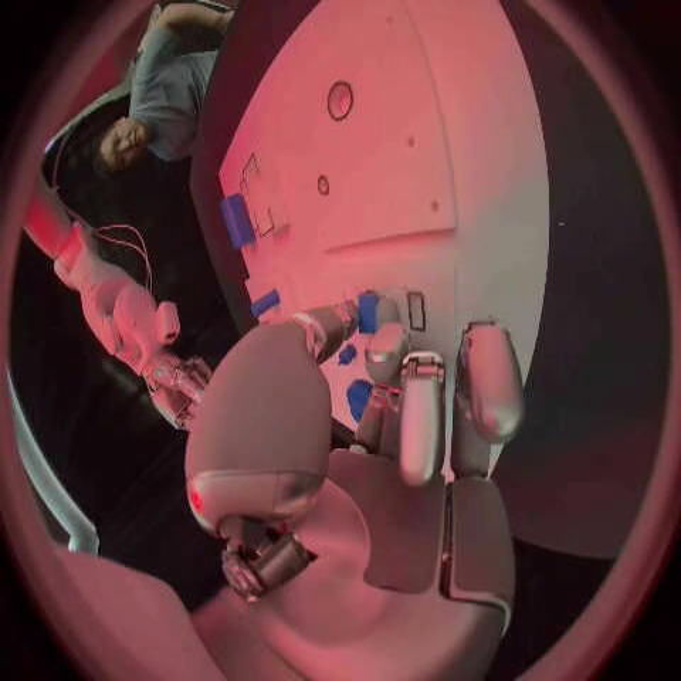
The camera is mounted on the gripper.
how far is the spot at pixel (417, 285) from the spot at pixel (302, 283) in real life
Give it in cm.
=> 12.5
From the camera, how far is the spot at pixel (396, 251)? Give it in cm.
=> 11.9
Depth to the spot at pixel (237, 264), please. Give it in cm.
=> 32.1
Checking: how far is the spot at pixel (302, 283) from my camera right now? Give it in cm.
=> 19.9
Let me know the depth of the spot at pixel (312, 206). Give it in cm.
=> 14.3
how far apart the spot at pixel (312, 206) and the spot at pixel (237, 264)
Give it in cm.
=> 25.1
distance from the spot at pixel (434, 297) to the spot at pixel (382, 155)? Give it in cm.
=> 7.6
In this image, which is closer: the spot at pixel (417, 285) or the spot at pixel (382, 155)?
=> spot at pixel (382, 155)
